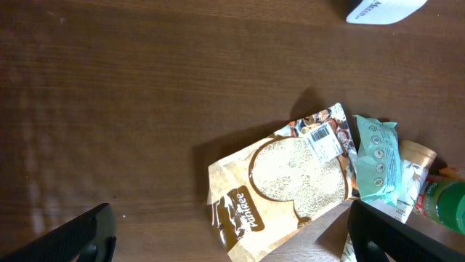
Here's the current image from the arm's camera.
* **claw tip to the barcode label at (320, 138) distance:** 27cm
* **the pale blue-green packet left/right from fingers:** 19cm to the right
* **tool tip to the pale blue-green packet along axis:** 19cm
